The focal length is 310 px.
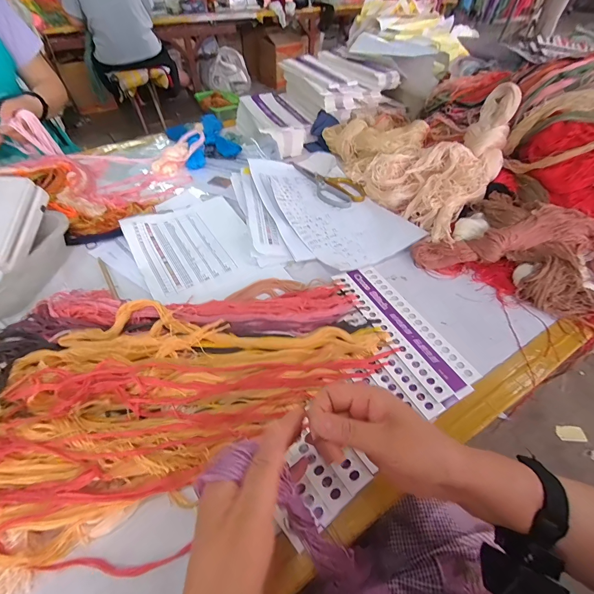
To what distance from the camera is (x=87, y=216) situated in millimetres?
594

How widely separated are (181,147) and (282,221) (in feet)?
1.288

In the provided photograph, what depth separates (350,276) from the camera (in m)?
0.519

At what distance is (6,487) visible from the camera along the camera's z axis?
11.32 inches

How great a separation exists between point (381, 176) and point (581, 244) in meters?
0.358

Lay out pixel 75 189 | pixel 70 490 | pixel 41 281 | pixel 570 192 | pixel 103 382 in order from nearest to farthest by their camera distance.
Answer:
pixel 70 490, pixel 103 382, pixel 41 281, pixel 570 192, pixel 75 189

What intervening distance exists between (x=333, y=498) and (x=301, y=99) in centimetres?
94.5

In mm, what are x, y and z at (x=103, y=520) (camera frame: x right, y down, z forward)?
(-183, 212, 299)

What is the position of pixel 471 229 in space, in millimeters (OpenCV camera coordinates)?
(298, -116, 538)

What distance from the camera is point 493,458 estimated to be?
26.9 centimetres

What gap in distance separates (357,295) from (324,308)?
0.067 m

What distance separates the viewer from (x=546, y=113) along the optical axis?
1.801 ft

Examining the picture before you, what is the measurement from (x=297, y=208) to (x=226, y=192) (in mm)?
170

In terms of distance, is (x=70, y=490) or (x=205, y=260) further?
(x=205, y=260)

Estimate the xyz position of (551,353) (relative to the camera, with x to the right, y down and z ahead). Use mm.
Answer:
(353, 79, 436)

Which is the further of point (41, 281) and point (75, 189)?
point (75, 189)

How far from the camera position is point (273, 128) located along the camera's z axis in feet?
2.381

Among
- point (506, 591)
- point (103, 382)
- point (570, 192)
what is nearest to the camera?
point (506, 591)

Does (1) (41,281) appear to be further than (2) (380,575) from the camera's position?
Yes

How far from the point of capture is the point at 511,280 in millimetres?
508

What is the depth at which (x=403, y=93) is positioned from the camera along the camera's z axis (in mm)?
876

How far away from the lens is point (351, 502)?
31.8 centimetres

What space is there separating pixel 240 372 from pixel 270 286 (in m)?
0.171
